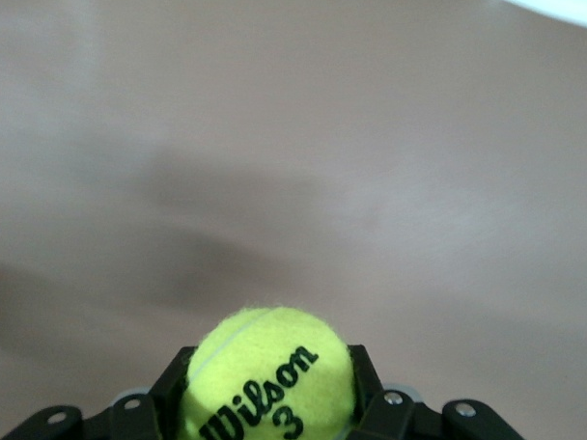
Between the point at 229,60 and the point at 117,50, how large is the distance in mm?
96

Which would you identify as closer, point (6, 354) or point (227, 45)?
point (227, 45)

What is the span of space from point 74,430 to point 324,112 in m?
0.276

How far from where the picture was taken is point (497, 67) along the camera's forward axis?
1.022ft

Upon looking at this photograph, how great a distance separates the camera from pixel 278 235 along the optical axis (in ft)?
1.068

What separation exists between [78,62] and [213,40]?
0.117 meters

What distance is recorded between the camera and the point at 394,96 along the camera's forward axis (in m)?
0.316

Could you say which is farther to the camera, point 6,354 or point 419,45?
point 6,354

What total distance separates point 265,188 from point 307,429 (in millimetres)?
230

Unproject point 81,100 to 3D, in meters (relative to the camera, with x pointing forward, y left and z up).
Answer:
(0.321, 0.182, 0.102)

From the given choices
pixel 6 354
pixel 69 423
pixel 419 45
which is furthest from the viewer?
pixel 6 354

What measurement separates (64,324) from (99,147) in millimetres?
163

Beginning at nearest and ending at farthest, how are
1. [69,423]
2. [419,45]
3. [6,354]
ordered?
[69,423] < [419,45] < [6,354]

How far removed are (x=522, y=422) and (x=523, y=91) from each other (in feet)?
0.962

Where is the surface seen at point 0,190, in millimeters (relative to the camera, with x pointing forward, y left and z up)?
(327, 257, 26)

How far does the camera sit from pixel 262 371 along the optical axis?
119 millimetres

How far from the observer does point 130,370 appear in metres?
0.336

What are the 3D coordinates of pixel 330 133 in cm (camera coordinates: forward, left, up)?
(31.9, -3.2, 7.4)

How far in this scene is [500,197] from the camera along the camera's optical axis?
1.046 ft

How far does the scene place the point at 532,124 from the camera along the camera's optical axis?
0.314m

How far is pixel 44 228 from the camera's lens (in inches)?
12.95

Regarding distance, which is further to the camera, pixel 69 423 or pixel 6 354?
pixel 6 354

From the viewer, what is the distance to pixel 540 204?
318mm
